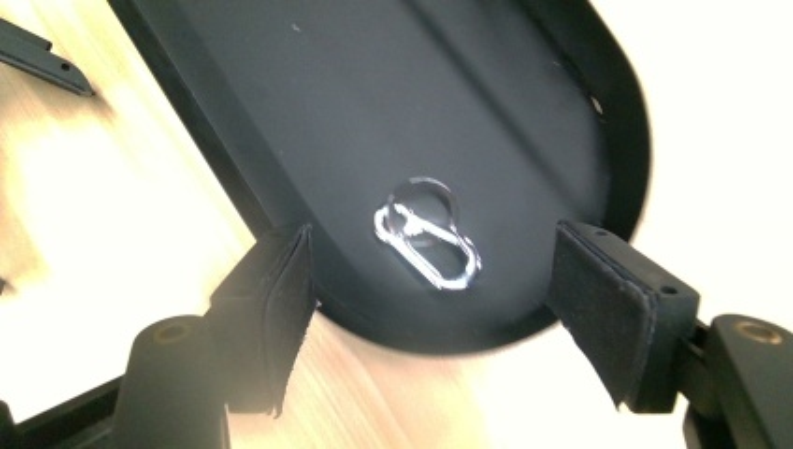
- physical length of the shiny metal snap clip seen at (x=406, y=229): 49 mm.
- the shiny metal snap clip seen at (x=406, y=229) range from camera: 177 mm.
- the shiny metal snap clip seen at (x=406, y=229) - width: 31 mm.
